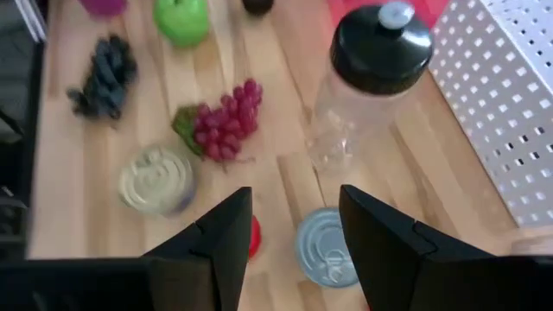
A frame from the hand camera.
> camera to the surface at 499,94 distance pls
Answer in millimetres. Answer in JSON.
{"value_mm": 316}
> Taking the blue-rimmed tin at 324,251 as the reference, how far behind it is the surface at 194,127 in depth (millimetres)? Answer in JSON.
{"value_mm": 52}
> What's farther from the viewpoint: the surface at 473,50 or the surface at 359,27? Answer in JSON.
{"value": "surface at 473,50"}
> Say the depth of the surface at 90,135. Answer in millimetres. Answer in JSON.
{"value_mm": 393}
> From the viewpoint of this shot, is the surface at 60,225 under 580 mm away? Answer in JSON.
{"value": true}
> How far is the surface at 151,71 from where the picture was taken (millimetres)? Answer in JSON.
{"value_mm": 433}
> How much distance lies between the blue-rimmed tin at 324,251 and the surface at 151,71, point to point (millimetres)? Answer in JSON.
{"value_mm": 361}
